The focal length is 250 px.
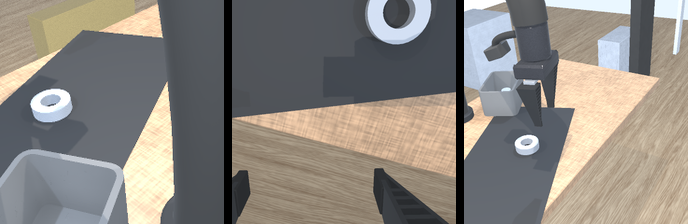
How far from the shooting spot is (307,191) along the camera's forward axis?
1.448 meters

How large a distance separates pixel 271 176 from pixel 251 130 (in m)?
0.298

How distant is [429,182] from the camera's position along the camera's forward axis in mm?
1469

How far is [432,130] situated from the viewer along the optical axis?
31.8 cm

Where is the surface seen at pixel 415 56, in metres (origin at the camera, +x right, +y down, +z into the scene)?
(0.079, -0.062, 0.286)

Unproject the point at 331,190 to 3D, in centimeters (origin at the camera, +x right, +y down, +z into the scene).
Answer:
(-7.4, 45.5, 145.4)

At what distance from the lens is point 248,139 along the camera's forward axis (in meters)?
1.325

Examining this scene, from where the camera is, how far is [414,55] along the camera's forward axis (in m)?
0.286

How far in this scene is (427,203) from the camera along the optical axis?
4.973 feet

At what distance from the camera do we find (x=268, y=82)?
286 millimetres

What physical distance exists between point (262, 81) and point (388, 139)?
169mm

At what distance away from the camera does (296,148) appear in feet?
4.452

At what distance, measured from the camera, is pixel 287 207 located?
1.477m

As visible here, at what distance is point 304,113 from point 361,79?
0.259ft

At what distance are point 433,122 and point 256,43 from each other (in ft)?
0.747

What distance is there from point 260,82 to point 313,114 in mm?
72

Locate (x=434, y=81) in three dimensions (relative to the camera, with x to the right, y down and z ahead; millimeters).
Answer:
(105, -35, 297)
